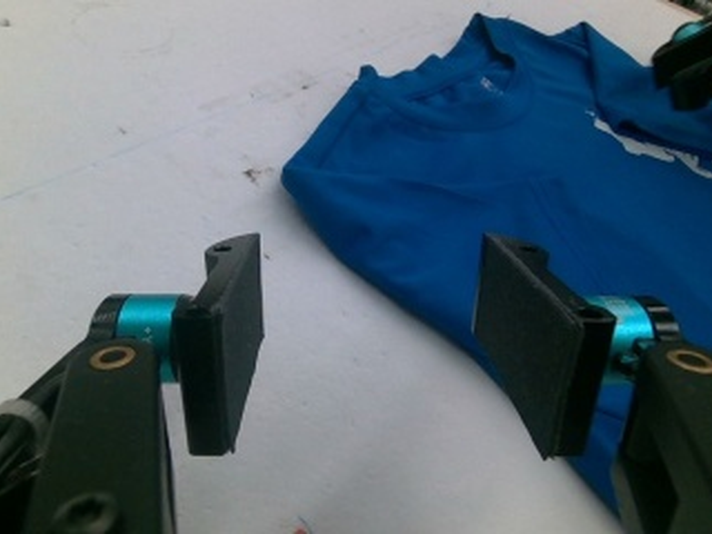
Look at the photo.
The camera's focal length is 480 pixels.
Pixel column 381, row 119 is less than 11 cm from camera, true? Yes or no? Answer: no
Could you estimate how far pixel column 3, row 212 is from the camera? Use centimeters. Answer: 15.9 cm
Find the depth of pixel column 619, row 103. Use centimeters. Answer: 31.1 cm
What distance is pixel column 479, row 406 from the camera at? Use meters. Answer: 0.157 m
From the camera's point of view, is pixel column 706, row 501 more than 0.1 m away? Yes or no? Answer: no
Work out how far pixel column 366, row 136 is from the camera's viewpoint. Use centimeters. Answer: 22.9 cm
